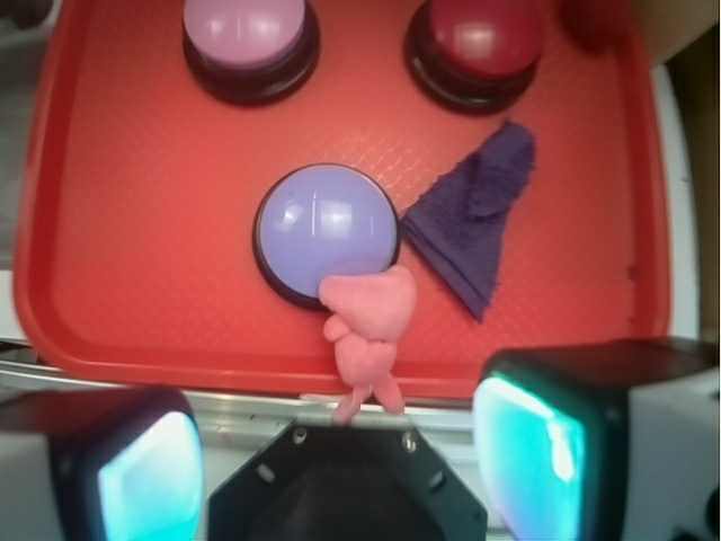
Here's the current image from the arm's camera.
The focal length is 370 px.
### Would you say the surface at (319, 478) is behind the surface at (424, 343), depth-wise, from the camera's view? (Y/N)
N

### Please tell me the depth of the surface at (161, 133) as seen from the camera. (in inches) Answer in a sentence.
The distance from the camera to the surface at (161, 133) is 9 inches.

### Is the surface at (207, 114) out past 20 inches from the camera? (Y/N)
N

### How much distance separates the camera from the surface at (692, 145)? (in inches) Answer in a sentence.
From the lens, the surface at (692, 145) is about 10 inches away.

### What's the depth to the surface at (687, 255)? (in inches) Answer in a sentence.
In camera coordinates, the surface at (687, 255) has a depth of 10 inches.

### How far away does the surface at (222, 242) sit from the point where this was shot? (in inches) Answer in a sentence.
The surface at (222, 242) lies at roughly 9 inches from the camera.

